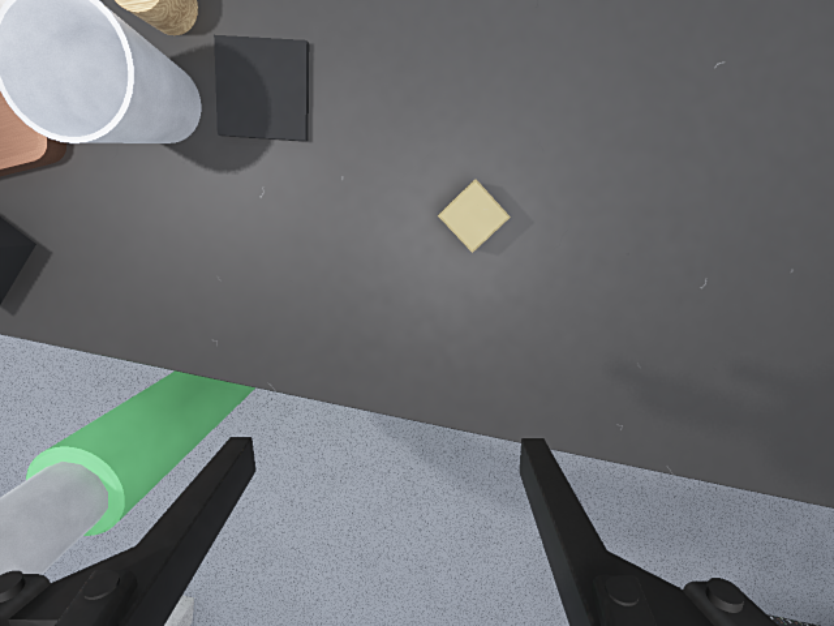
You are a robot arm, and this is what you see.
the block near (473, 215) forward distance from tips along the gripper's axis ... 21.1 centimeters
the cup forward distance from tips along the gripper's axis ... 22.3 centimeters
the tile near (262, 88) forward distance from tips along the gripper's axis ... 25.0 centimeters
